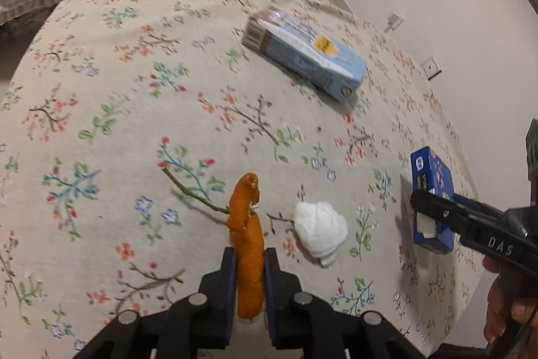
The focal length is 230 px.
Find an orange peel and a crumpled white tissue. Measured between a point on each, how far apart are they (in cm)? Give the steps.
Orange peel: pixel (246, 232), depth ~ 11.1 cm
Crumpled white tissue: pixel (320, 232), depth ~ 13.0 cm
Offset in the image plane ~ 4.3 cm
Depth offset = 13.0 - 11.1 = 1.9 cm
Total distance = sqrt(offset in the image plane**2 + depth offset**2) = sqrt(4.3**2 + 1.9**2) = 4.7 cm
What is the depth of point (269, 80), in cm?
18.1
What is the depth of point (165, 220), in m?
0.125
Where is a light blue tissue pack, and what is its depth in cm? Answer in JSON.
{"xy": [305, 52], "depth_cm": 16.5}
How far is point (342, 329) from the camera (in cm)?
6.3
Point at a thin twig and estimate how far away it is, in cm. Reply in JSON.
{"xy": [192, 194], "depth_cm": 13.4}
